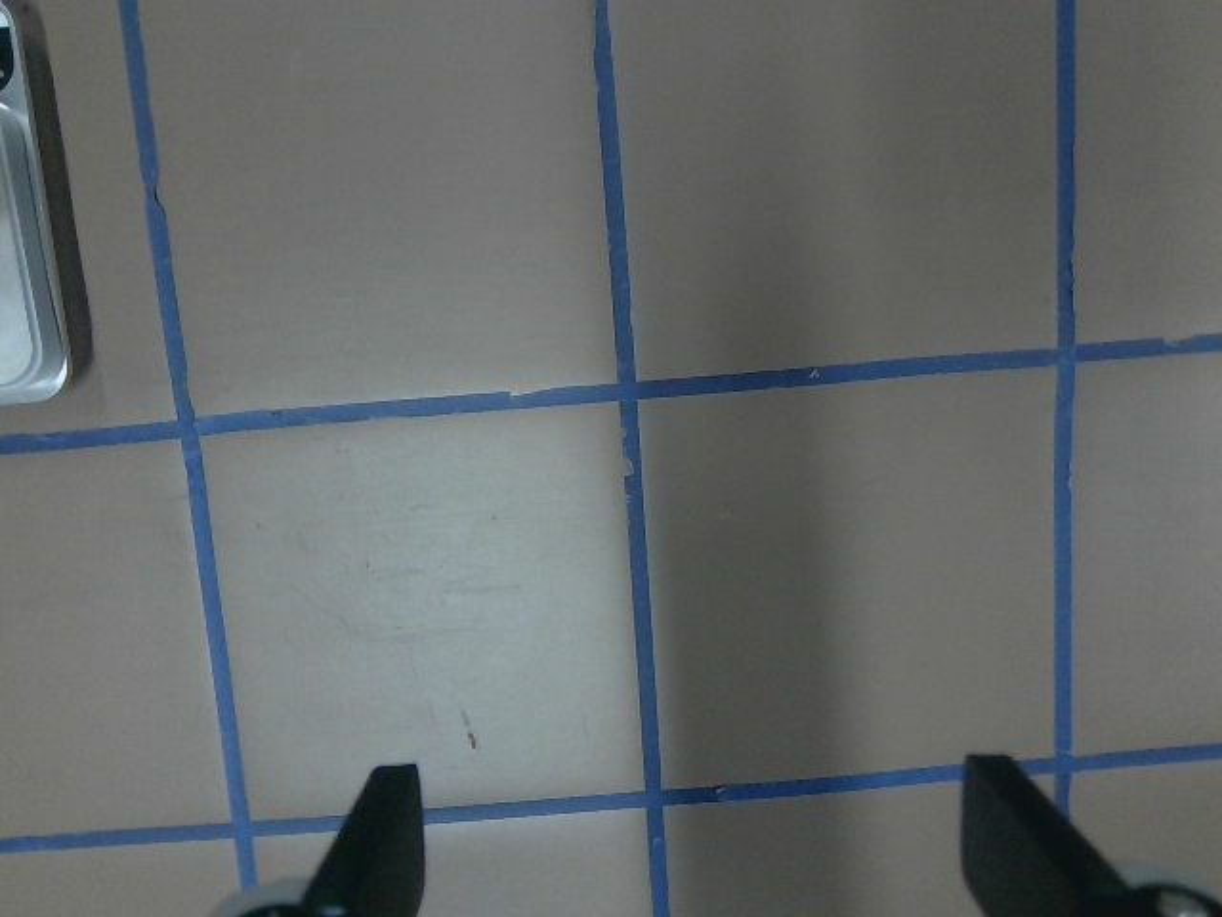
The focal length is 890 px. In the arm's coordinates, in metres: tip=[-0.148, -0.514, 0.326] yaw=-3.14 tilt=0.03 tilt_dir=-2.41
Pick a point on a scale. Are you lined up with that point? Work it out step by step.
Scale: at (23, 247)
Spot straight below the gripper: (629, 509)
Error right in the picture ≈ -0.298 m
Error up in the picture ≈ 0.142 m
Picture right, in the arm's axes = (cos(yaw), sin(yaw)) = (cos(-3.14), sin(-3.14)) = (-1.000, -0.002)
Picture up, in the arm's axes = (-sin(yaw), cos(yaw)) = (0.002, -1.000)
Move = error right × picture right + error up × picture up = -0.298 × (-1.000, -0.002) + 0.142 × (0.002, -1.000) = (0.298, -0.141) m
Target = tip + move = (-0.148, -0.514) + (0.298, -0.141) = (0.150, -0.655) m
Distance to move = √(0.298² + (-0.141)²) = 0.330 m
Lined up (within 0.02 m)? 0.330 ≥ 0.02, so no
